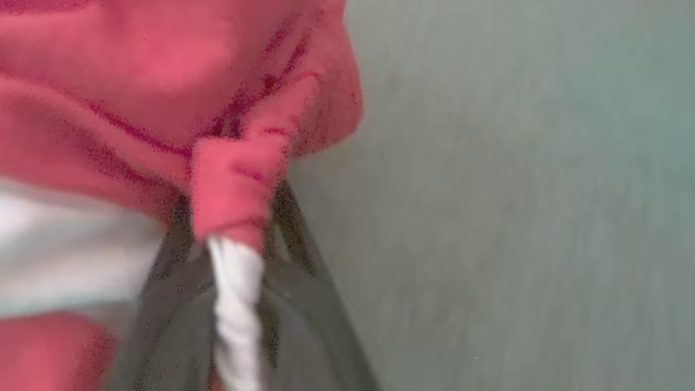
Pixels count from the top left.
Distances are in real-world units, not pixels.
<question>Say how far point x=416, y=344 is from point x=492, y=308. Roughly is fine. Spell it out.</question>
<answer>Two centimetres</answer>
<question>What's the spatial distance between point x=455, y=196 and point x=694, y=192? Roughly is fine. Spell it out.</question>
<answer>Seven centimetres</answer>
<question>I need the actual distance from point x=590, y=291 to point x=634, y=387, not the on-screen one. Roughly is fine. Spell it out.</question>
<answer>Two centimetres</answer>
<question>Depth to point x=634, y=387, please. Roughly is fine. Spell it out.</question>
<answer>Fourteen centimetres</answer>
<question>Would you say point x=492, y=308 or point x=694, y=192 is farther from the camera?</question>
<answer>Point x=694, y=192</answer>
